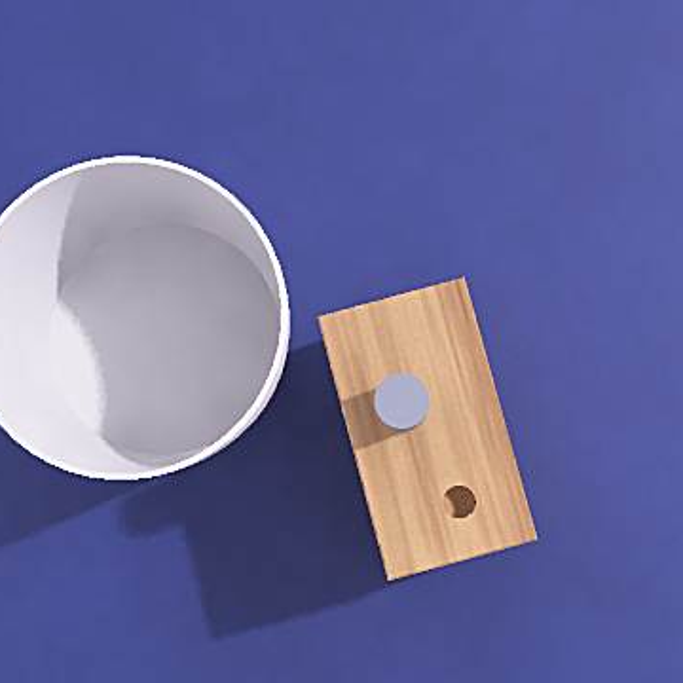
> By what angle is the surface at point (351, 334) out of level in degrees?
0
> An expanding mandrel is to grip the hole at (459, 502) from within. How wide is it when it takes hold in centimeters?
0.8
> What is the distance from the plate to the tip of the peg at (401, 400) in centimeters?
2.0
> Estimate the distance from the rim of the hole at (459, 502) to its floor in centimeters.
0.5
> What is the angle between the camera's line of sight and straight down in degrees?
6
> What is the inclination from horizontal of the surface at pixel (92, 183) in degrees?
86
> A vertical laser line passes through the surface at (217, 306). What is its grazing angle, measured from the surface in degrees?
90
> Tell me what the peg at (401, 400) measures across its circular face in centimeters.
1.2
